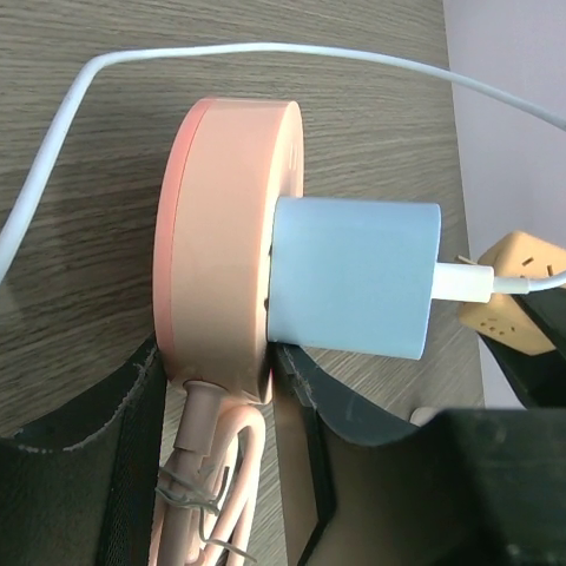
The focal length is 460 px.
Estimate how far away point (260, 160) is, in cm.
11.3
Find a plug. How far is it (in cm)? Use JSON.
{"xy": [519, 254], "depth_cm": 28.4}
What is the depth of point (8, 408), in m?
0.14
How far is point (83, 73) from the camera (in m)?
0.16
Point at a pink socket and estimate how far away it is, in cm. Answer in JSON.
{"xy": [236, 156], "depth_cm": 11.4}
